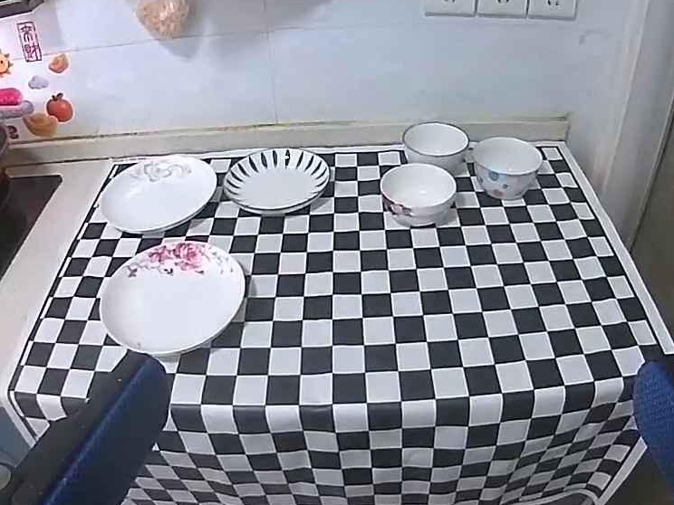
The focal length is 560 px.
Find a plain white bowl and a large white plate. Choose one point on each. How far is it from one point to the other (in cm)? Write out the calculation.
Plain white bowl: at (417, 193), depth: about 85.3 cm
Large white plate: at (281, 181), depth: about 91.8 cm
Difference across the image: about 22.5 cm
Depth difference = 91.8 - 85.3 = 6.5 cm
Distance = sqrt(difference across the image^2 + depth difference^2) = sqrt(22.5^2 + 6.5^2) = 23.4 cm
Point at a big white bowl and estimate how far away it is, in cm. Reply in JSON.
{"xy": [507, 165], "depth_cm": 90.8}
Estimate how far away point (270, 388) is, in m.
0.596
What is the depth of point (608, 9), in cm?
88.1
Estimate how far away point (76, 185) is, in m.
0.901
